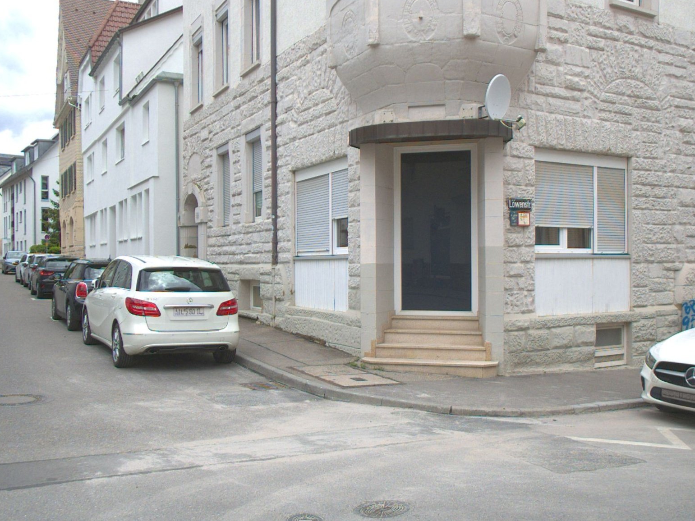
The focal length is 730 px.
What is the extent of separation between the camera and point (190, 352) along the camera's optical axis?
1039cm

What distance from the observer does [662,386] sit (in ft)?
26.7

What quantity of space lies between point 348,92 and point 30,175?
6218 centimetres

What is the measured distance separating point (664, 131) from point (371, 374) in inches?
261

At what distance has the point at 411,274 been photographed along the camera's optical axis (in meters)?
11.0

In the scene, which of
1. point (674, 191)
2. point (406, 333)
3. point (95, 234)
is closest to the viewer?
point (406, 333)

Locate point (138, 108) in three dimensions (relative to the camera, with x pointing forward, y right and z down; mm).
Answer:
(26817, -7773, -5384)

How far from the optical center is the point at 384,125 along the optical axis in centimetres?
1032

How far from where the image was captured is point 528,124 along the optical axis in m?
9.43

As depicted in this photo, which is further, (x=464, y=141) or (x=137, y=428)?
(x=464, y=141)

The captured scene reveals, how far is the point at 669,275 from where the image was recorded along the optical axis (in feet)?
41.0

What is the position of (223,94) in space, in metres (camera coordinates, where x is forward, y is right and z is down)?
(17.46, -3.00, -3.81)

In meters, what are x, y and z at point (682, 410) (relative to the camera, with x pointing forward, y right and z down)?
(8.45, 3.83, 1.64)

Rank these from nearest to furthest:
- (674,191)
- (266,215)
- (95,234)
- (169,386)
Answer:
(169,386)
(674,191)
(266,215)
(95,234)

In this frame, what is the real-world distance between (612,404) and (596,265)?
343cm

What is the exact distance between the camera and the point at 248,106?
15783 millimetres

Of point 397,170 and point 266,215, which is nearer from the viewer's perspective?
point 397,170

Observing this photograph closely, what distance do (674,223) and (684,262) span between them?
691 mm

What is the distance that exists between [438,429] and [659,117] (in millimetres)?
7788

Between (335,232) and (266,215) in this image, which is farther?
(266,215)

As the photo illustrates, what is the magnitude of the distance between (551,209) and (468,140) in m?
1.78

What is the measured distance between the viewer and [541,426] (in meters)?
7.56

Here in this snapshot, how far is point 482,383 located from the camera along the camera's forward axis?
951 centimetres
